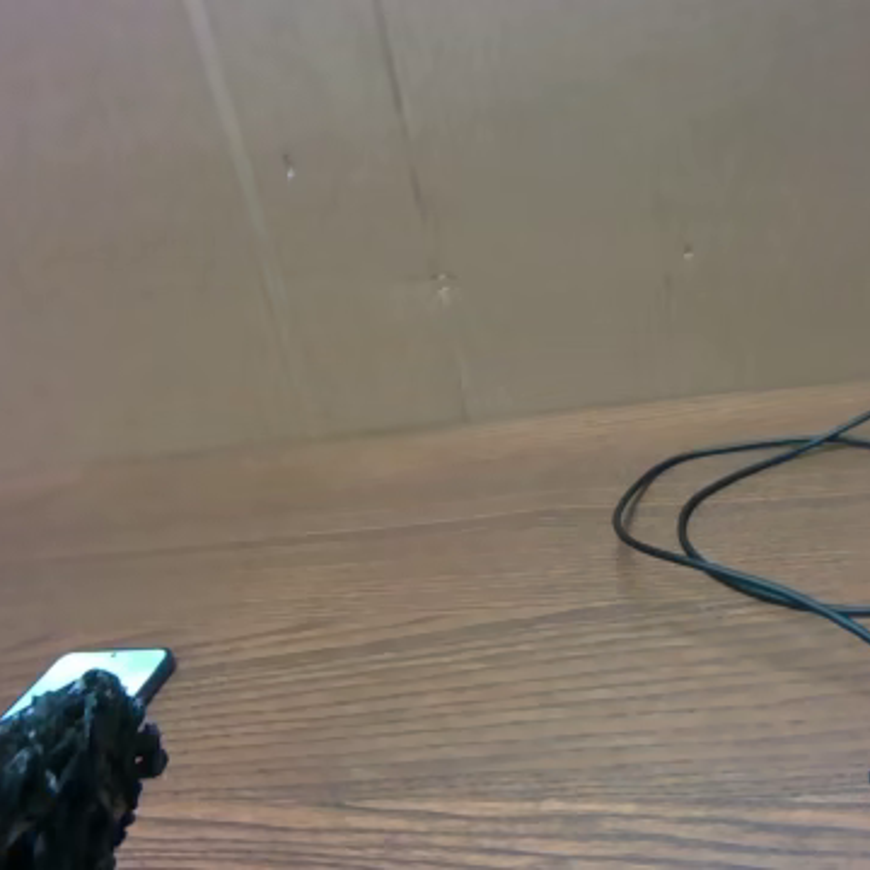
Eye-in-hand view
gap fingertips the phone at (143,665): 39.3 centimeters.
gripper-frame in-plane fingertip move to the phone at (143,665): Left by 21.0 centimeters / down by 21.5 centimeters.
